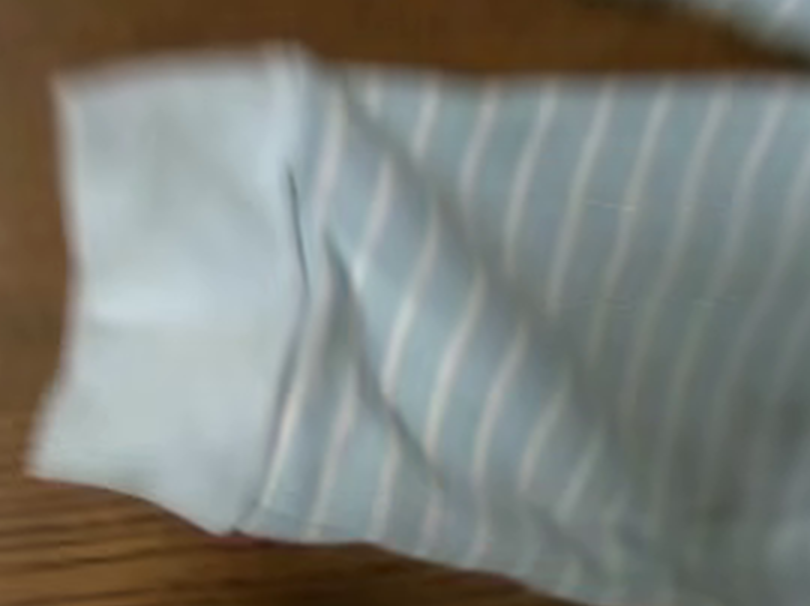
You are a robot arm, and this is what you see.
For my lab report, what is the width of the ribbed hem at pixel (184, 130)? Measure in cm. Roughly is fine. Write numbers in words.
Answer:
Four centimetres
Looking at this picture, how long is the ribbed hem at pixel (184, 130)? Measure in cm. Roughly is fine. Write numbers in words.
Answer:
Seven centimetres
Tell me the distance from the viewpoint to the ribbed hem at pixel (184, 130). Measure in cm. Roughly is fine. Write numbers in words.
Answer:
Fifteen centimetres
